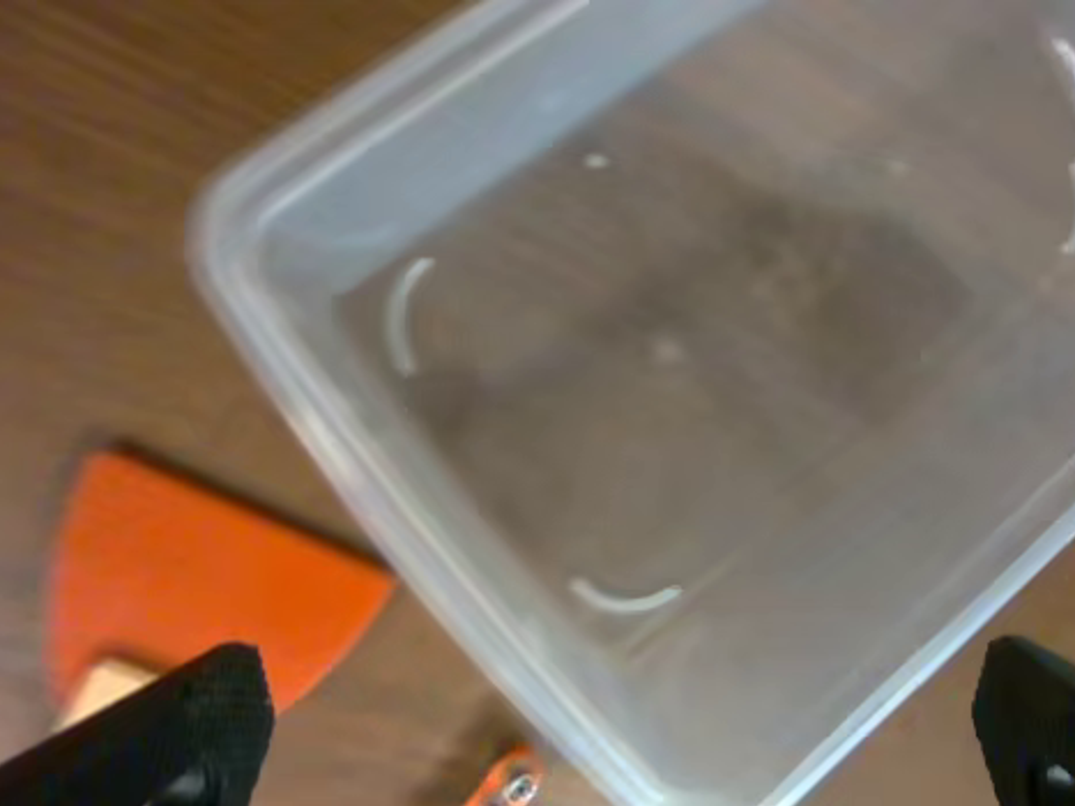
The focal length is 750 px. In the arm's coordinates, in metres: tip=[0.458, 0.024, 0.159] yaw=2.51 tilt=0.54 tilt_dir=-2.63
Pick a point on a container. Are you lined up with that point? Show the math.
Container: pixel (735, 298)
Where the gripper would land: (507, 525)
Offset right in the picture ≈ 0.082 m
Offset up in the picture ≈ 0.084 m
Picture right, in the arm's axes = (cos(yaw), sin(yaw)) = (cos(2.51), sin(2.51)) = (-0.807, 0.590)
Picture up, in the arm's axes = (-sin(yaw), cos(yaw)) = (-0.590, -0.807)
Move = offset right * picture right + offset up * picture up = 0.082 * (-0.807, 0.590) + 0.084 * (-0.590, -0.807) = (-0.116, -0.019) m
New position = tip + move = (0.458, 0.024) + (-0.116, -0.019) = (0.342, 0.005) m
Distance to move = sqrt((-0.116)^2 + (-0.019)^2) = 0.118 m
Lined up (within 0.02 m)? 0.118 >= 0.02, so no
